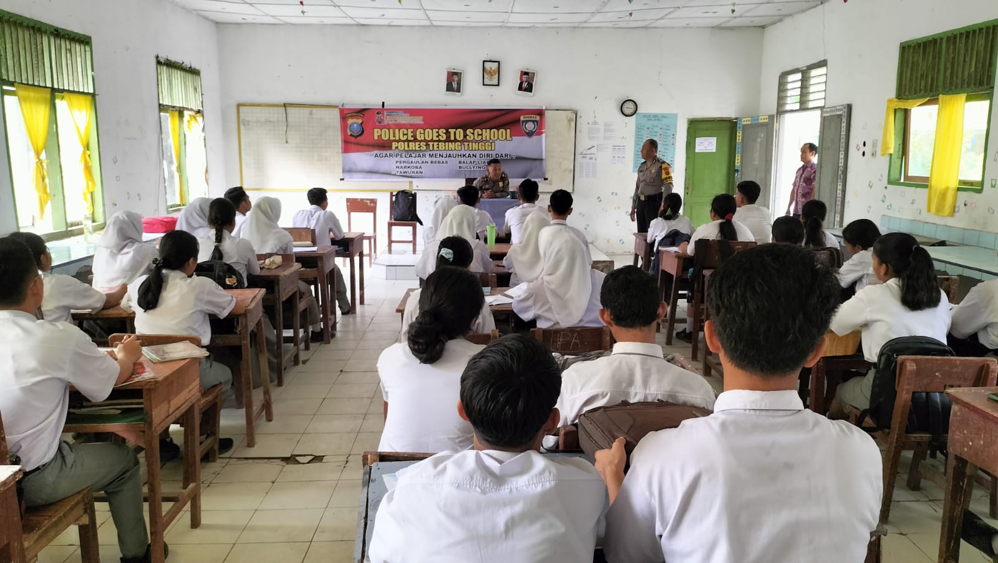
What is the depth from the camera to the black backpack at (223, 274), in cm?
362.9
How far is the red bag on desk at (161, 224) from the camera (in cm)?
585.2
